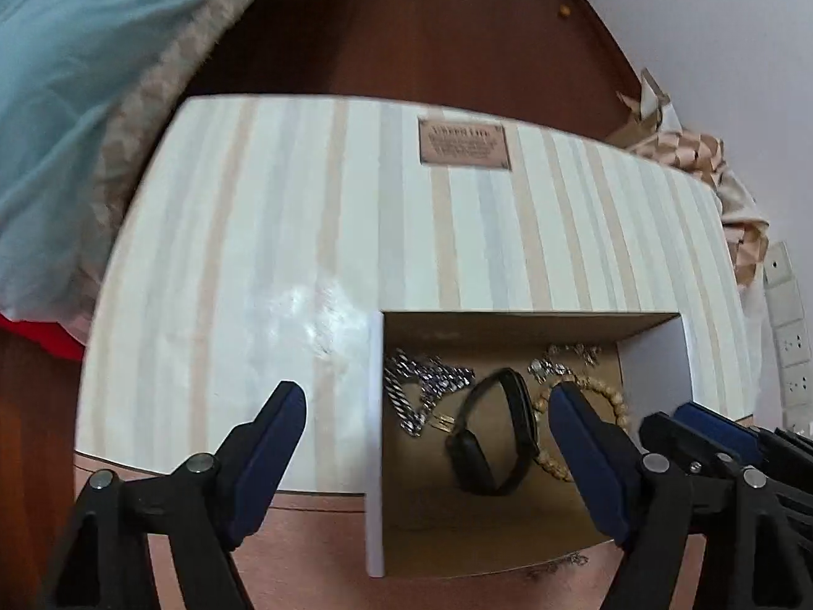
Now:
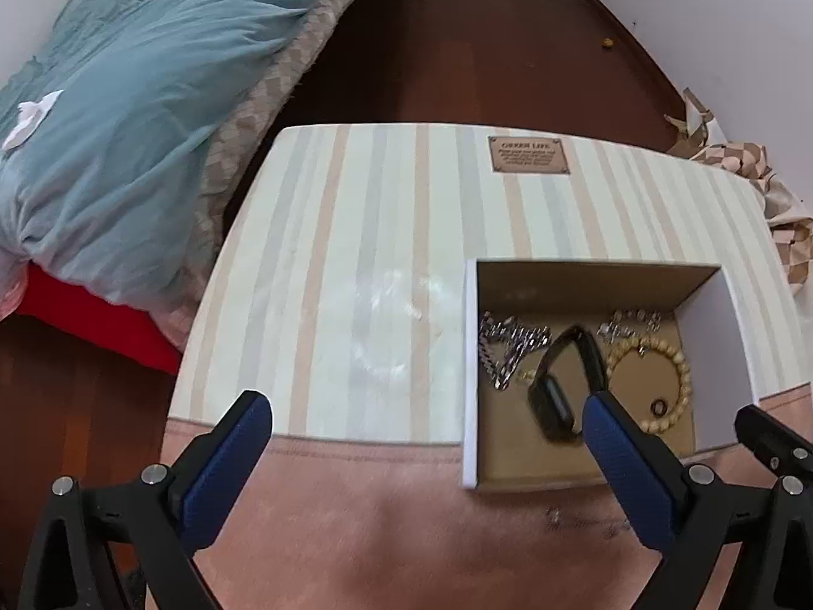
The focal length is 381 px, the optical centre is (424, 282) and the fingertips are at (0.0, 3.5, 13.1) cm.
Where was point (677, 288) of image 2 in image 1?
[624, 326]
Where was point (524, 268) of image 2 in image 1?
[445, 317]
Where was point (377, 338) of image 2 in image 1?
[276, 371]
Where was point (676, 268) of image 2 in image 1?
[626, 314]
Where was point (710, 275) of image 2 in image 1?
[665, 320]
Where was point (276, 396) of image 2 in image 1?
[173, 434]
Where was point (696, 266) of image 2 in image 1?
[651, 312]
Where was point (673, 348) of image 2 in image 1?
[612, 388]
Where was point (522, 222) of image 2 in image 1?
[450, 229]
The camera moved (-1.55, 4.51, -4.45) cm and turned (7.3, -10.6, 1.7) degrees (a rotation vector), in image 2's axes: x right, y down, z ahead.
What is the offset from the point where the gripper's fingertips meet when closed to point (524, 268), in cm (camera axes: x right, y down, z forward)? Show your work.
Match in image 1: (445, 317)
Lens distortion: small
Corrected for the turn = (445, 317) rotated by (-7.3, 10.6, -1.7) degrees = (520, 367)
Shift in y = 367 - 268 = 99 px
Pixels from centre = 367 - 282 = 85 px
Depth = (focal length * move down - pixels from centre * move ahead) / shift = (381 * 4.51 - 85 * (-4.45)) / 99 = (1718.31 - (-378.25)) / 99 = 2096.56 / 99 = 21.2 cm
Right of the camera = (x - centre x) * depth / focal length = (524 - 424) * 21.2 / 381 = 5.6 cm
Down from the camera = (y - centre y) * depth / focal length = (268 - 282) * 21.2 / 381 = -0.8 cm
From the fingertips = (right, down, depth) - fingertips = (5.6, -0.8, 21.2) - (0.0, 3.5, 13.1) = (5.6, -4.3, 8.1) cm
Between the fingers? no
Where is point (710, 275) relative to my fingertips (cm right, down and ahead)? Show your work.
Match in image 1: (665, 320)
Lens distortion: too large to triangulate
Depth ≈ 20.6 cm
Right of the camera ≈ 19.6 cm
Down from the camera ≈ -0.5 cm
From the fingertips = (right, down, depth) - fingertips = (19.6, -0.5, 20.6) - (0.0, 3.5, 13.1) = (19.6, -4.0, 7.5) cm
Between the fingers? no
